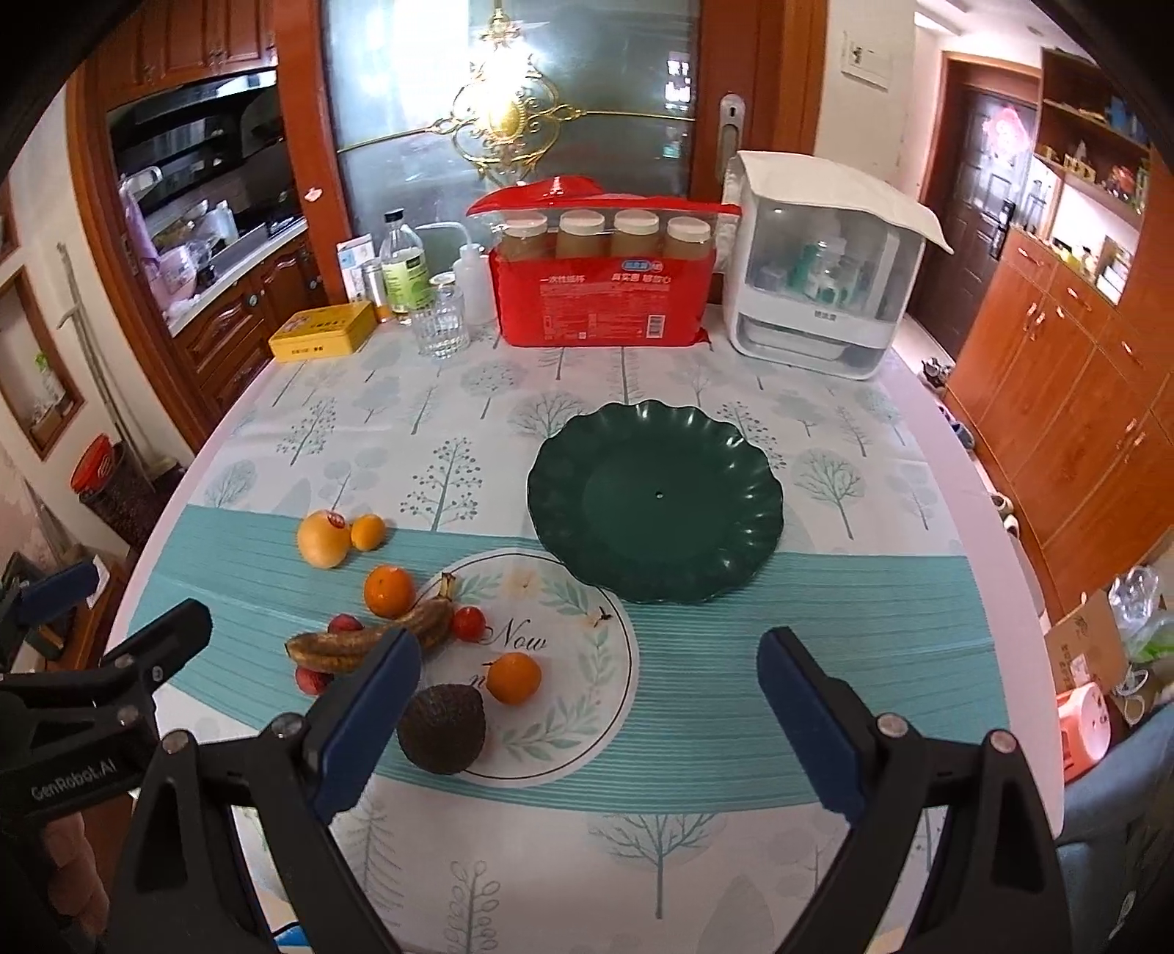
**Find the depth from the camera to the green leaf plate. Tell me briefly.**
About 42.5 cm.

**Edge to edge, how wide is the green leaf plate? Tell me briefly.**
Approximately 24.0 cm.

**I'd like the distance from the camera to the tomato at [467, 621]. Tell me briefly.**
Estimated at 33.4 cm.

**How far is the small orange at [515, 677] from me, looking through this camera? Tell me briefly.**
29.5 cm, roughly.

